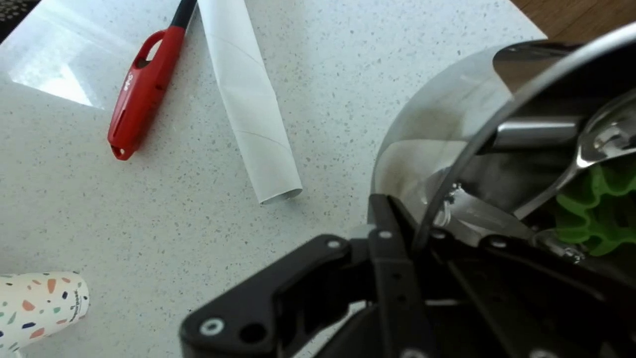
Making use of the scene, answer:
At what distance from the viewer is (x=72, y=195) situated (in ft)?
1.421

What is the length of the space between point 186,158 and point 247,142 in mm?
106

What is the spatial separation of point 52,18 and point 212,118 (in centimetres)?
27.8

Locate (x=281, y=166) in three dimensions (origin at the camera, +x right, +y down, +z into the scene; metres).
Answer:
(-0.034, -0.012, 0.321)

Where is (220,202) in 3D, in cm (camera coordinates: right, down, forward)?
(-10.3, 2.2, 37.7)

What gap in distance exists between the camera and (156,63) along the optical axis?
0.387m

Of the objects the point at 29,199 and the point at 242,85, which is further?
the point at 29,199

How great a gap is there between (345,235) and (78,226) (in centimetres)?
31.8

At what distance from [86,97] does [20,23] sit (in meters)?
0.162

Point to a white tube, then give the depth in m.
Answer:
[253, 100], 0.335 m

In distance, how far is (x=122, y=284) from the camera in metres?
0.404

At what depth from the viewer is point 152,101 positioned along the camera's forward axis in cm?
38.8

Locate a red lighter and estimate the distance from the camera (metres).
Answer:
(149, 91), 0.382 metres

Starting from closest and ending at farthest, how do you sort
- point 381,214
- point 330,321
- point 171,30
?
point 330,321 < point 381,214 < point 171,30

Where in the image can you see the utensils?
(604, 143)

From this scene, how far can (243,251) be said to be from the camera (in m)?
0.366

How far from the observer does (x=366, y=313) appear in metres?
0.092

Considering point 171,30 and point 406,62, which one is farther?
point 171,30

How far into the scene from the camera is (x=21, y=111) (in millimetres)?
466

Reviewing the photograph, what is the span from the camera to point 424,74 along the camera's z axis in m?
0.330
